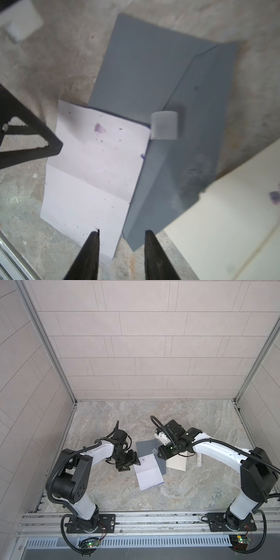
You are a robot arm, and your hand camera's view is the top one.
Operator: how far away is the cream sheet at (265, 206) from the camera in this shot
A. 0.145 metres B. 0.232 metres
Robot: A.
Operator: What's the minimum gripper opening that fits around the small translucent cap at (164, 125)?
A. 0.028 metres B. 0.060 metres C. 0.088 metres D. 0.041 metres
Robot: A.
